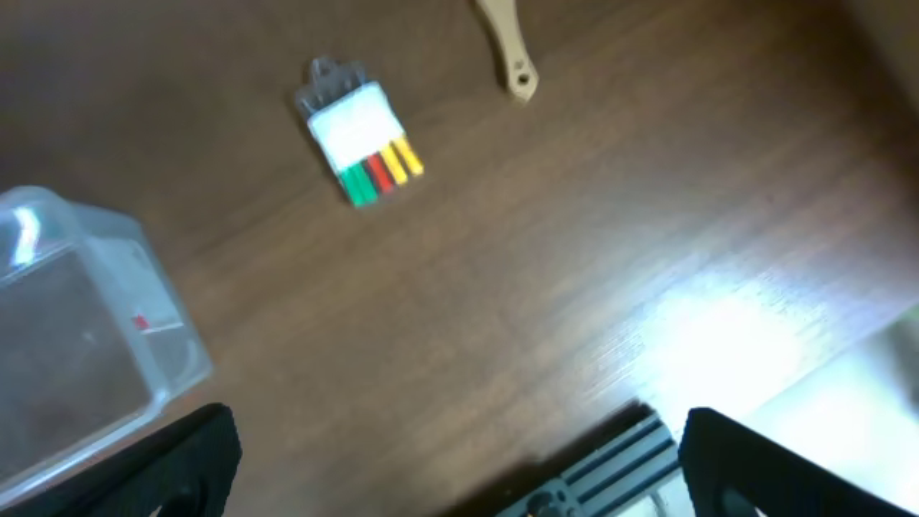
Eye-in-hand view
Question: The wooden handle is on the left or the right of the end effector?
A) left B) right
Answer: B

Question: How far must the jaws travel forward to reach the level of the wooden handle?
A) 0.376 metres B) 0.198 metres
Answer: A

Question: Up or down in my own frame, to aim at the wooden handle?
A) down B) up
Answer: B

